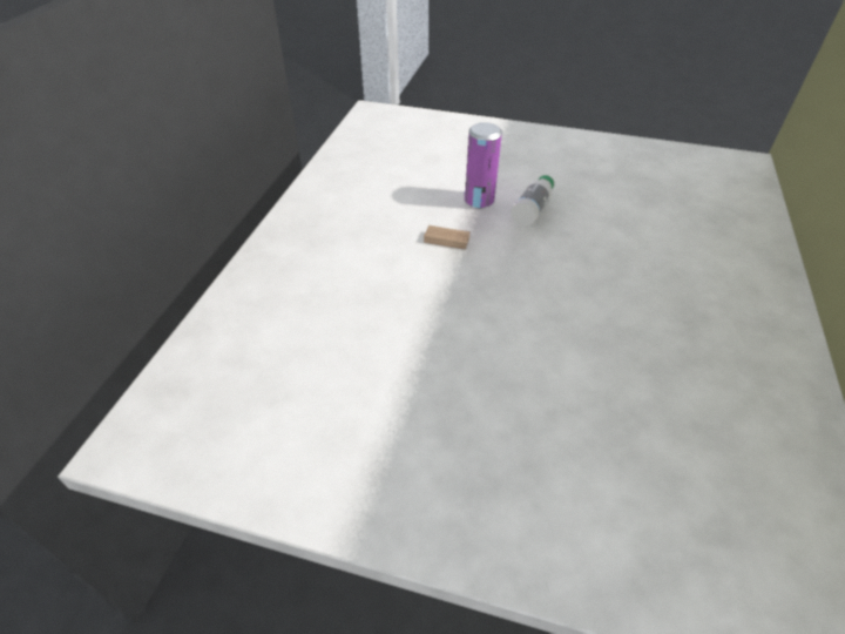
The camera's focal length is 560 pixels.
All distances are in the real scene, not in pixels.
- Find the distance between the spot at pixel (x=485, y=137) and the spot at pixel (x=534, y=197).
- 5.0 inches
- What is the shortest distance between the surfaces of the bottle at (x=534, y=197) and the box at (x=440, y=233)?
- 3.3 inches
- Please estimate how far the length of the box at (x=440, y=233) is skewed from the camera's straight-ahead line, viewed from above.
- 75 deg
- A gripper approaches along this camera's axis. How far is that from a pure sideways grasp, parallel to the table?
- 46 deg
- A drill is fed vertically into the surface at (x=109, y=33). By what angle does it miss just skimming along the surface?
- 0 deg
